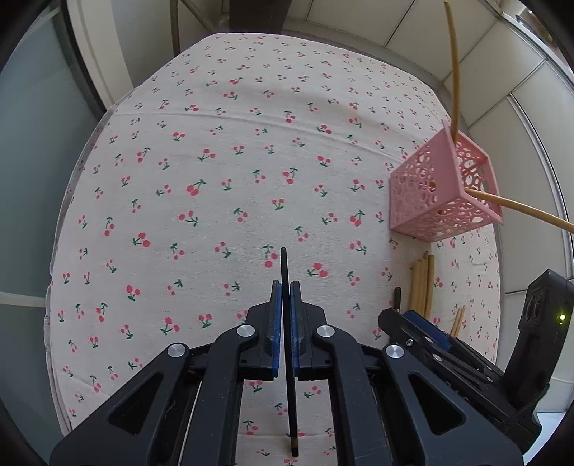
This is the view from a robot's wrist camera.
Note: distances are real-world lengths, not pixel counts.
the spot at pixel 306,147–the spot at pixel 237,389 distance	21.2cm
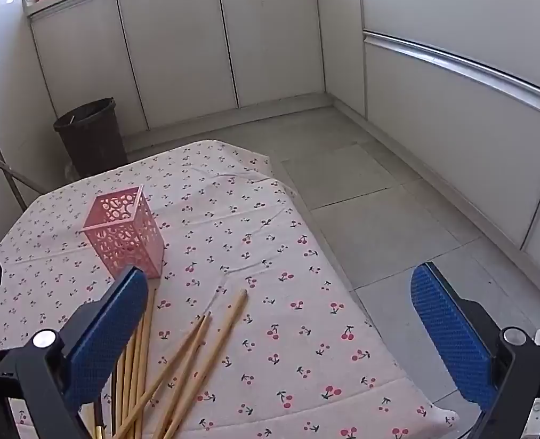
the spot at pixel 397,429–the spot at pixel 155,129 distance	136.7cm
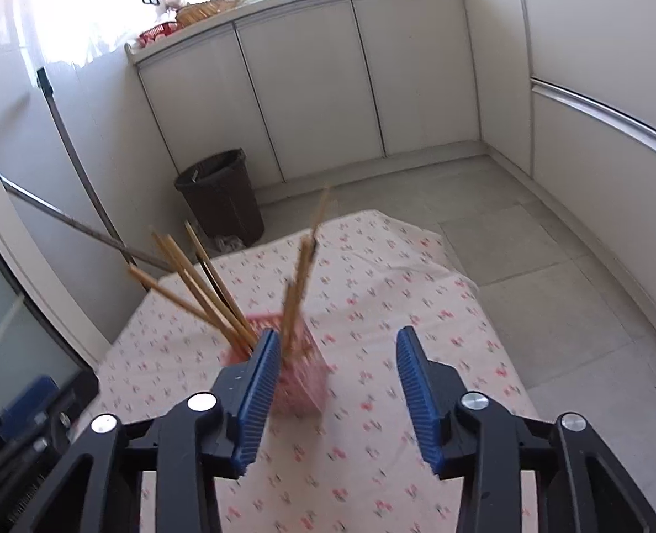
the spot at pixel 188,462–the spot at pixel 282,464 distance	30.1cm
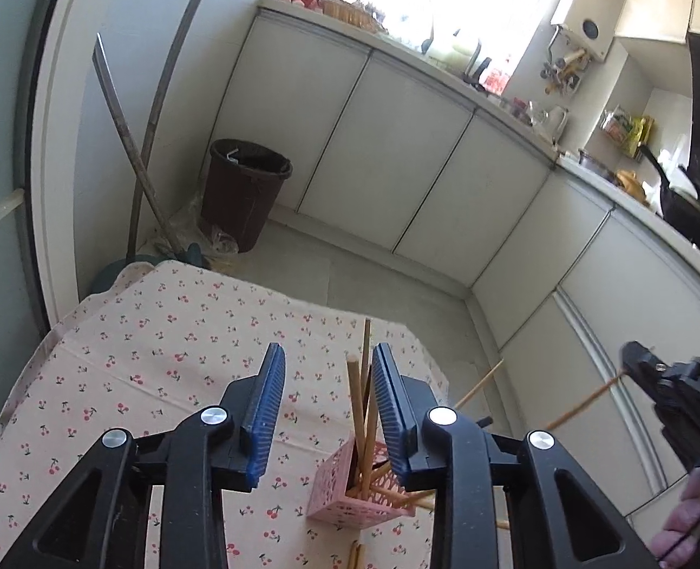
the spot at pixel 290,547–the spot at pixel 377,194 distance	108.8cm
